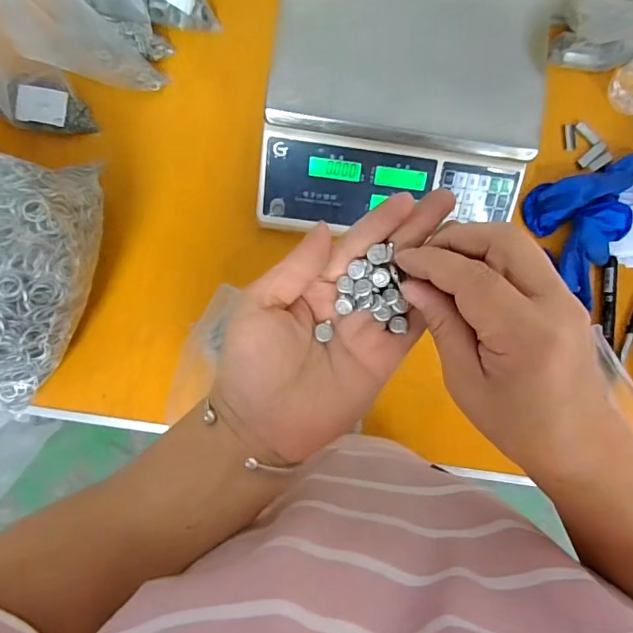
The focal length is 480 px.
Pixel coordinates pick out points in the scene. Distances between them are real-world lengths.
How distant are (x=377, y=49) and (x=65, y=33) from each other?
32.3 centimetres

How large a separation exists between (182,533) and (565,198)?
22.40 inches

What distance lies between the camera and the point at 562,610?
0.206 m

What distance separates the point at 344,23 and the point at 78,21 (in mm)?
276

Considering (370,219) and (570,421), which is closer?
(570,421)

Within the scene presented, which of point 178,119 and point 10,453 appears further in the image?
point 10,453

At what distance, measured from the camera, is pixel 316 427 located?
22.6cm

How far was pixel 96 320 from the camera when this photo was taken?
552 millimetres

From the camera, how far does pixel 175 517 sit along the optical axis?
226 millimetres

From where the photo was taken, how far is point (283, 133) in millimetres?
503

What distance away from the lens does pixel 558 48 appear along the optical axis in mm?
594

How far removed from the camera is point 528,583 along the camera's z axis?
21.8 centimetres

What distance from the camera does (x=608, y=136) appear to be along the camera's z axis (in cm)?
61.4

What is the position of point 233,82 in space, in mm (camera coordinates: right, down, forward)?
(-99, -286, 591)

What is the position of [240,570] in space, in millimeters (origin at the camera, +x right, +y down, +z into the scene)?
(-30, 102, 198)

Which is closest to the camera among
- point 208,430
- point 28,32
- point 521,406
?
point 521,406

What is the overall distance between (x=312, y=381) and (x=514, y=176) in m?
0.403

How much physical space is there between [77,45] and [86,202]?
17.6 centimetres

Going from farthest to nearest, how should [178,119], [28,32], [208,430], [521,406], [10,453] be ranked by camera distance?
[10,453], [178,119], [28,32], [208,430], [521,406]

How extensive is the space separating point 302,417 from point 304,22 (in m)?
0.431

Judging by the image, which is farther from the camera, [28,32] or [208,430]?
[28,32]

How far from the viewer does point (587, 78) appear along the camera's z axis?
1.987 ft

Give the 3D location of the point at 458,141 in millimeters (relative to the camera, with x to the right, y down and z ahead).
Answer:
(151, -185, 502)
